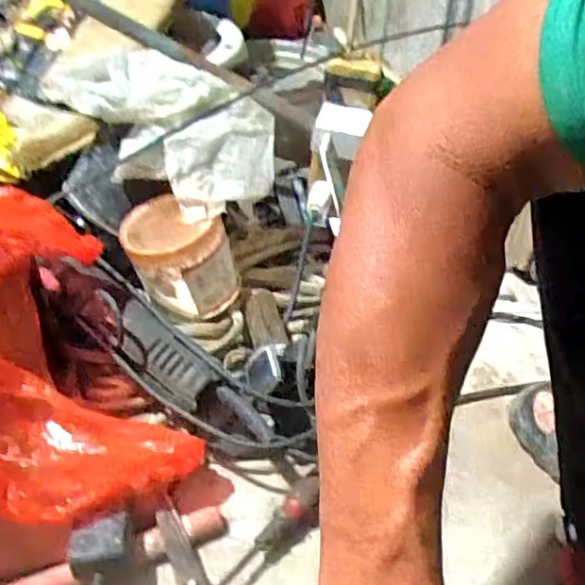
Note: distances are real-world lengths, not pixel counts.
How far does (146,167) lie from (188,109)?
0.230 feet

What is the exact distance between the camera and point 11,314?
1.610 ft

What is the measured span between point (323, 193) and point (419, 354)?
42.7 centimetres

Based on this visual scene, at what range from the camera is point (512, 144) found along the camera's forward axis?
9.16 inches

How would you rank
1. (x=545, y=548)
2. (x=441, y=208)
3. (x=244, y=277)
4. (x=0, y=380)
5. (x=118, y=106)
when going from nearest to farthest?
1. (x=441, y=208)
2. (x=0, y=380)
3. (x=545, y=548)
4. (x=118, y=106)
5. (x=244, y=277)

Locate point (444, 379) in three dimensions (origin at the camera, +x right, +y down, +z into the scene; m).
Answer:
(0.065, 0.037, 0.261)

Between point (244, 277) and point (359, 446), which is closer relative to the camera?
point (359, 446)

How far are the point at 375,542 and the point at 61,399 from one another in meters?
0.296

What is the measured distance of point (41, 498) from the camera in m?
0.443

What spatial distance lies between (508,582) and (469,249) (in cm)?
36.0

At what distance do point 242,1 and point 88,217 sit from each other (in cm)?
61.2

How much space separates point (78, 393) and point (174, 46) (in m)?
0.383

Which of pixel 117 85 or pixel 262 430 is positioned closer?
pixel 262 430

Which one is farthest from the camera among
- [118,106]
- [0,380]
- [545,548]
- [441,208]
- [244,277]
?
[244,277]

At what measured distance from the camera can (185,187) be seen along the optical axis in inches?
23.31

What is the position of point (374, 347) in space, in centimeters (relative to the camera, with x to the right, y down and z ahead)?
(3.4, 2.3, 25.8)

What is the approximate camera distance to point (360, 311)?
0.850 ft

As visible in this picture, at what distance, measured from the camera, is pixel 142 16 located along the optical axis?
949mm

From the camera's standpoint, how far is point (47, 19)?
2.827ft

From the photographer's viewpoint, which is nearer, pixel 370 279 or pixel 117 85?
pixel 370 279

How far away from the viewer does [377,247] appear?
0.842 feet

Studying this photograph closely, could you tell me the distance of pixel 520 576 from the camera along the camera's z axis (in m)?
0.490

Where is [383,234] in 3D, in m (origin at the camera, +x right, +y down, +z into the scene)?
(0.038, -0.024, 0.256)
